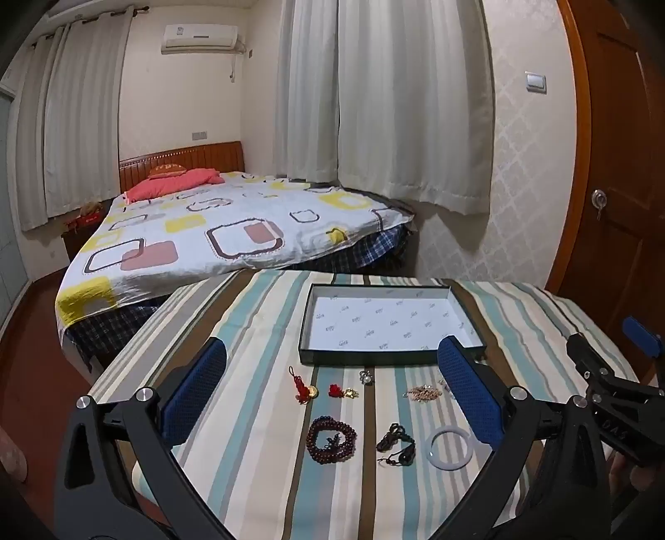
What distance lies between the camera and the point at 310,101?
4.498 ft

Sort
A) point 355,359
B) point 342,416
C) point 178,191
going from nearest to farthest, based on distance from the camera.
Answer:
point 342,416 < point 355,359 < point 178,191

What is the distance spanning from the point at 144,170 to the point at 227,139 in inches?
39.40

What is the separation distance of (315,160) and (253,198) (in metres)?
0.447

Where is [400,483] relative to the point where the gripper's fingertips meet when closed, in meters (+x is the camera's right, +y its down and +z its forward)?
(0.081, 0.222, 0.087)

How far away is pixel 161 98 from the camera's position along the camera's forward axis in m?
1.736

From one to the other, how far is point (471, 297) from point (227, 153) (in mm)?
2748

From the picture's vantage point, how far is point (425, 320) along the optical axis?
512 millimetres

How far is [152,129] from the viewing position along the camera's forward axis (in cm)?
183.1

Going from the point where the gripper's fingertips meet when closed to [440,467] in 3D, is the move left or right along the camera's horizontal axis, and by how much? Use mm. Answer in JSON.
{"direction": "right", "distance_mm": 136}

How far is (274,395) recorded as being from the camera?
0.343 meters

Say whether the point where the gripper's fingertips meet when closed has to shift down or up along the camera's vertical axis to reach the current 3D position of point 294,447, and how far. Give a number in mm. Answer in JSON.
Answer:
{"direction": "down", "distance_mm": 195}

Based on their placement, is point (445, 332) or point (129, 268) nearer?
point (445, 332)

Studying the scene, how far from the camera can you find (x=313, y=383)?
37.0 cm

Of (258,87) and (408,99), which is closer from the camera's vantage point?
(408,99)

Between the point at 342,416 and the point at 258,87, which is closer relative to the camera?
the point at 342,416

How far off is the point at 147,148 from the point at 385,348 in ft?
9.145

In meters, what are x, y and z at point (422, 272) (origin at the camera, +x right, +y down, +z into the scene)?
(0.473, 0.024, 1.295)

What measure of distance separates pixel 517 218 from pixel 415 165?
0.511 m

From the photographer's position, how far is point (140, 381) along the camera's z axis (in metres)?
0.322

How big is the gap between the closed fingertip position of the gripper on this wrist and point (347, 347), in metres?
0.330

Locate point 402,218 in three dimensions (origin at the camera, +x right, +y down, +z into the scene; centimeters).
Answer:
(33.3, -23.7, 117.1)

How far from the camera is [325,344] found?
44.7 centimetres

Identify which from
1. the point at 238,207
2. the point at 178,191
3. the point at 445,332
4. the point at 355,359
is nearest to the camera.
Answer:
the point at 355,359

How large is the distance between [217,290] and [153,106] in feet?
8.330

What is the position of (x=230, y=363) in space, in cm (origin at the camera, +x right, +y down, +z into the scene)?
(-17.5, 16.3, 39.3)

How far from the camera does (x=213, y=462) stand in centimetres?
22.9
